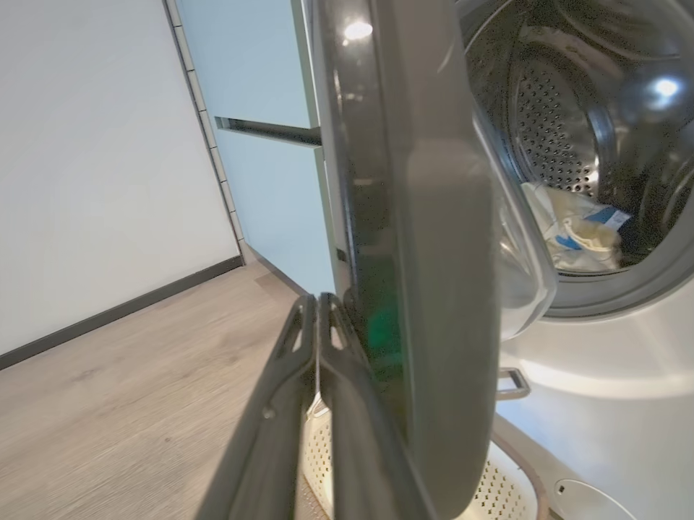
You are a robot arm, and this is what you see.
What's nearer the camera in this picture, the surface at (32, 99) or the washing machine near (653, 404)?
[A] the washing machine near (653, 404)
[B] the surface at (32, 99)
A
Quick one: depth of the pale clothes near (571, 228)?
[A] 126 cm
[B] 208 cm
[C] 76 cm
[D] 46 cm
D
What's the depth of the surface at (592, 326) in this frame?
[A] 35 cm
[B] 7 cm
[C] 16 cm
A
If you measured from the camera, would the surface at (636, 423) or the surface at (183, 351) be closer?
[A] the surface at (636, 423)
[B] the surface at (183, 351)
A
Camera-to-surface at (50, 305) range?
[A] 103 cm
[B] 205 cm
A
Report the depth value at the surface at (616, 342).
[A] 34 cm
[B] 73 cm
A
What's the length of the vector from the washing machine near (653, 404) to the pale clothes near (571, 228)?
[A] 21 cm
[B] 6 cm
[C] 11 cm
A
